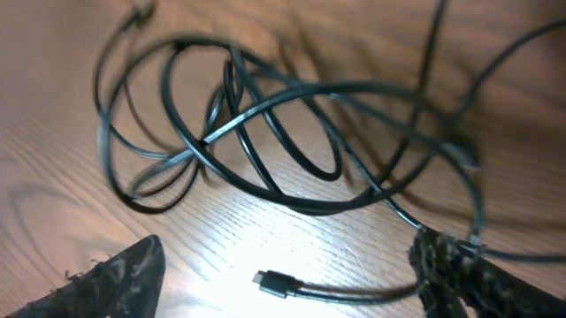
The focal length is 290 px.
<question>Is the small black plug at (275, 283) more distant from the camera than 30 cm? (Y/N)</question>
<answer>N</answer>
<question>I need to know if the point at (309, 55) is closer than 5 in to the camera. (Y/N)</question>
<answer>N</answer>
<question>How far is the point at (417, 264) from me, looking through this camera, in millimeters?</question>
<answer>94 mm</answer>
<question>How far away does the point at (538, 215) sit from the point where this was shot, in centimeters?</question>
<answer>15.4 cm</answer>
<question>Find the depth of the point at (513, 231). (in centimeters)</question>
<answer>15.7 cm</answer>
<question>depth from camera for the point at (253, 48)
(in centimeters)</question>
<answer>21.3 cm</answer>
